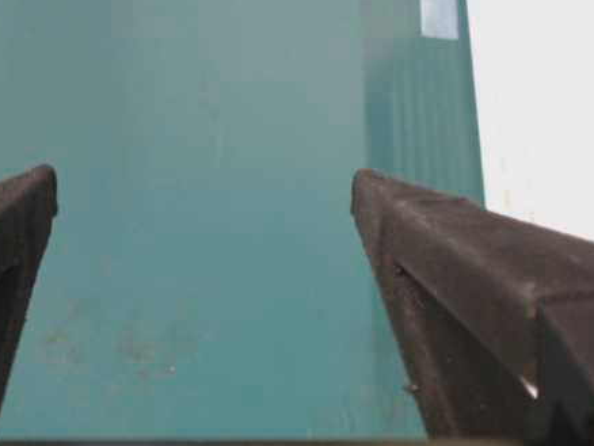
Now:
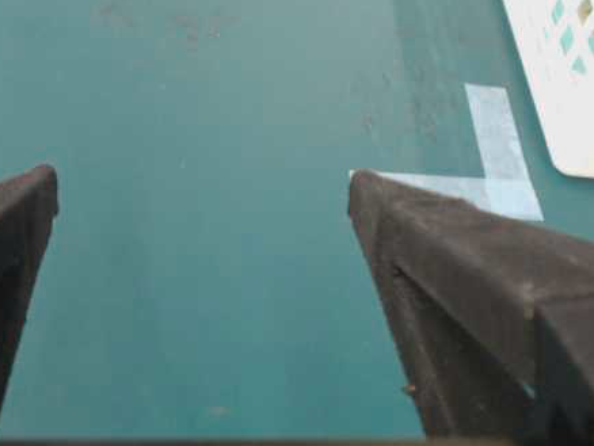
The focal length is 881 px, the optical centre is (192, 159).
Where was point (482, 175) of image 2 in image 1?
out of view
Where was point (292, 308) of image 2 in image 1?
out of view
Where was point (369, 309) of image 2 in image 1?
out of view
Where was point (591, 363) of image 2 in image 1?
on the gripper
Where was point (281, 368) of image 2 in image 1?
out of view
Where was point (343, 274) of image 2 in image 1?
out of view
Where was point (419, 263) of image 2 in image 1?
on the gripper
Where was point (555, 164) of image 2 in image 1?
out of view
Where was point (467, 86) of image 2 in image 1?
hidden
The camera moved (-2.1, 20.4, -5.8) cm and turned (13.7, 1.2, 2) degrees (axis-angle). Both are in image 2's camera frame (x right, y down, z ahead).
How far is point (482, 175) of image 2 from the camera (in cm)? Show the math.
In image 1: out of view, so can't triangulate
Estimated depth ~ 33.3 cm
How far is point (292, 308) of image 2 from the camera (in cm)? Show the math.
In image 1: out of view, so can't triangulate
Estimated depth ~ 28.5 cm
